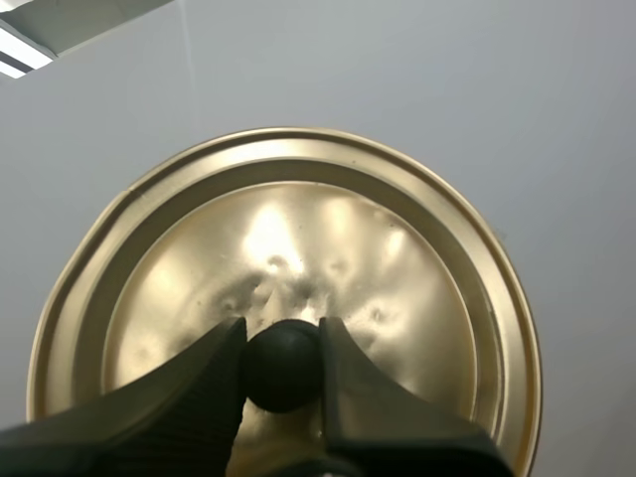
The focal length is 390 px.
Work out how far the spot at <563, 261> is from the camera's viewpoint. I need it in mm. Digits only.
219
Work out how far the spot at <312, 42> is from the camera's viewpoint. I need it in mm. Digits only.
262
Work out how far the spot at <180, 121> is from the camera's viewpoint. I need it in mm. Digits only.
253
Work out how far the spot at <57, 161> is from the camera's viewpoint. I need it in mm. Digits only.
251
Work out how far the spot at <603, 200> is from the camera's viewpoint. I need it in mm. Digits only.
225
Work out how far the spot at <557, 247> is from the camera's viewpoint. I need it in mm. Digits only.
221
